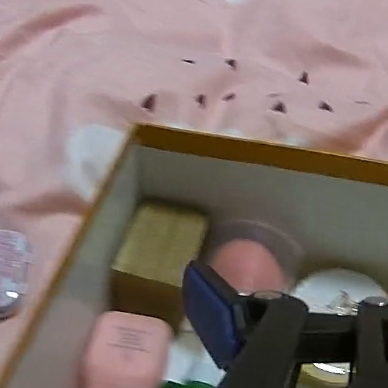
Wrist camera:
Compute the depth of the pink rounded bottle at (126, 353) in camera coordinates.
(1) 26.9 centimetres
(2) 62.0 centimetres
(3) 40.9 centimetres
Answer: (1)
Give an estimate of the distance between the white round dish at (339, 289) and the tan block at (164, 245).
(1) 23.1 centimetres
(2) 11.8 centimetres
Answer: (2)
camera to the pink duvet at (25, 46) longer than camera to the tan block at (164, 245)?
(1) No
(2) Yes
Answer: (2)
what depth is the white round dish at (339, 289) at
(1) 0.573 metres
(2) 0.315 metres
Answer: (2)
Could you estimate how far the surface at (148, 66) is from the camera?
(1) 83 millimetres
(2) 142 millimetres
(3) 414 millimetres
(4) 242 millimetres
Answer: (3)
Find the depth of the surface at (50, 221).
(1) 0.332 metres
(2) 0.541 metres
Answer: (1)
